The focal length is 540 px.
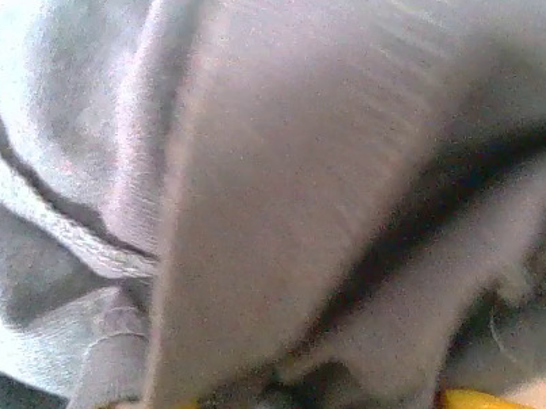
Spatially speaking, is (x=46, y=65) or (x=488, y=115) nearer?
(x=488, y=115)

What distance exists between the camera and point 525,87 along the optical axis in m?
0.085

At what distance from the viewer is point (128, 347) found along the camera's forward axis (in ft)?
0.338

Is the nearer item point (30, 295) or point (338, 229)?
point (338, 229)

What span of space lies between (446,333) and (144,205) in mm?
61

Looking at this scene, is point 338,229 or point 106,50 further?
point 106,50

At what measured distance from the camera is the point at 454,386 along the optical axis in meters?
0.087

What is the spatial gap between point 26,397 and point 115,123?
0.066 metres

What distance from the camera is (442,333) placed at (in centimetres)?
8.8

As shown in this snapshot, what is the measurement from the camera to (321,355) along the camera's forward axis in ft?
0.313

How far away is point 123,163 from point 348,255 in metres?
0.048

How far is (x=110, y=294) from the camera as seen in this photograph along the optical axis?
11.2cm

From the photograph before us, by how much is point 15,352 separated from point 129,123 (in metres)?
0.055

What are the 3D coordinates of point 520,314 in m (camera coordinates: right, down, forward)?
(0.045, 0.020, 0.092)

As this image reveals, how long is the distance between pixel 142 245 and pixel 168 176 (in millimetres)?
16

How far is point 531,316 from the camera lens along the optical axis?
0.092 meters

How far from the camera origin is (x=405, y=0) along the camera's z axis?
0.085 metres

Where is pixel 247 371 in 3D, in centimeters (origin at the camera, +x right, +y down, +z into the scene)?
(-0.4, 3.0, 9.5)

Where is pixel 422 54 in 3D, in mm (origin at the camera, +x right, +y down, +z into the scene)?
(24, -24, 83)

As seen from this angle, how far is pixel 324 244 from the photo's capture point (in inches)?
3.55

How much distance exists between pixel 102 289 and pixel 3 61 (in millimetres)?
56
